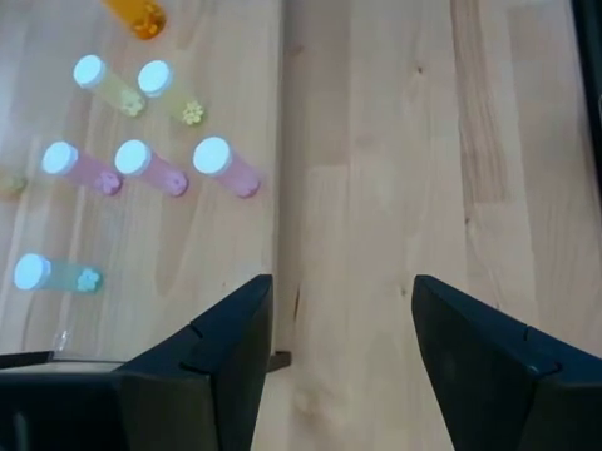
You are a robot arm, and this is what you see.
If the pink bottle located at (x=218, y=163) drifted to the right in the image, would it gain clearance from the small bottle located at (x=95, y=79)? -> yes
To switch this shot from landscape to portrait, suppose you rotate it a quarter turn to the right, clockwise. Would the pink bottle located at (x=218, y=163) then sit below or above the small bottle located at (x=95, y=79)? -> below
